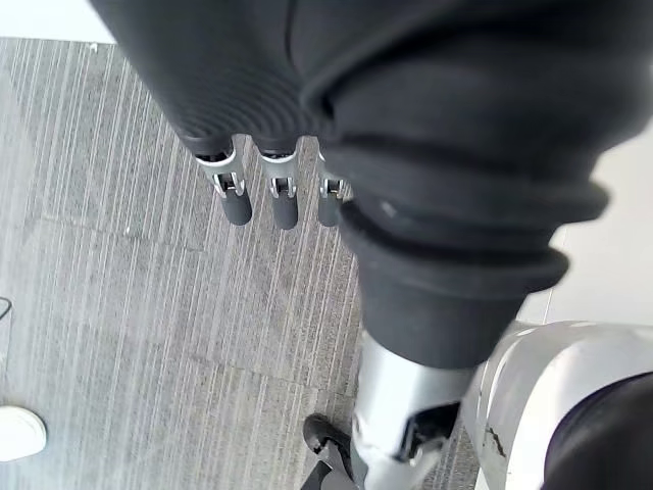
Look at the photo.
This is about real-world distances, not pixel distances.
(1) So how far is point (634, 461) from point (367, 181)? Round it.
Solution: Around 11 centimeters.
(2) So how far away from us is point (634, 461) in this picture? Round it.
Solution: It's about 9 centimeters away.
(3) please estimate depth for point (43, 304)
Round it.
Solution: 68 centimeters.
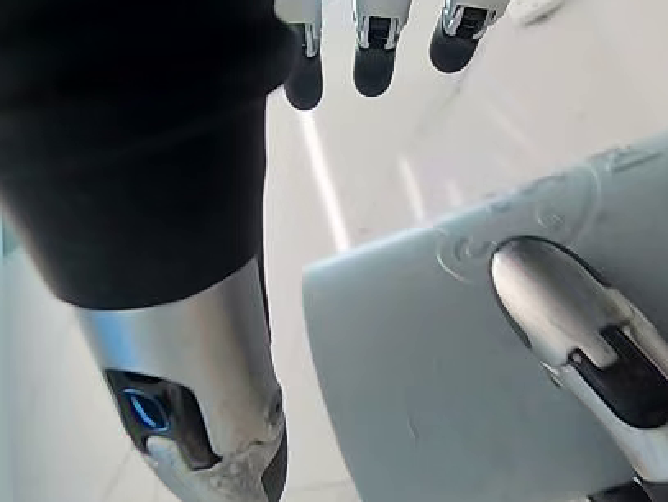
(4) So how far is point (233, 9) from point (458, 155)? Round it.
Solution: Around 72 centimeters.
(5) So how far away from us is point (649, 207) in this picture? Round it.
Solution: It's about 11 centimeters away.
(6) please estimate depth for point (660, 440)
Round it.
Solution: 9 centimeters.
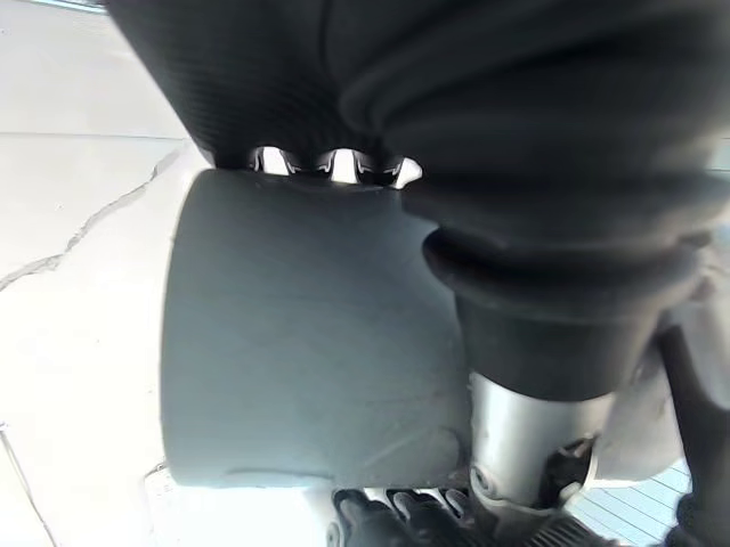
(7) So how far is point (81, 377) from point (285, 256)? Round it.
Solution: Around 59 centimeters.
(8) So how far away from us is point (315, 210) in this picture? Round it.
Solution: It's about 9 centimeters away.
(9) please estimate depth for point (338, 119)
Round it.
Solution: 7 centimeters.
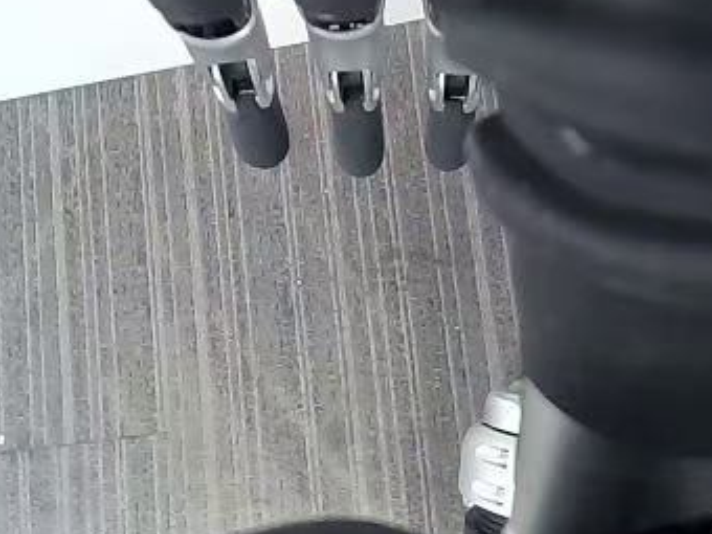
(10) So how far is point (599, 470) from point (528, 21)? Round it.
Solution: Around 6 centimeters.
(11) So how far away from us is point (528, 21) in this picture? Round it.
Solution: It's about 6 centimeters away.
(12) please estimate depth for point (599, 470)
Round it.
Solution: 8 centimeters.
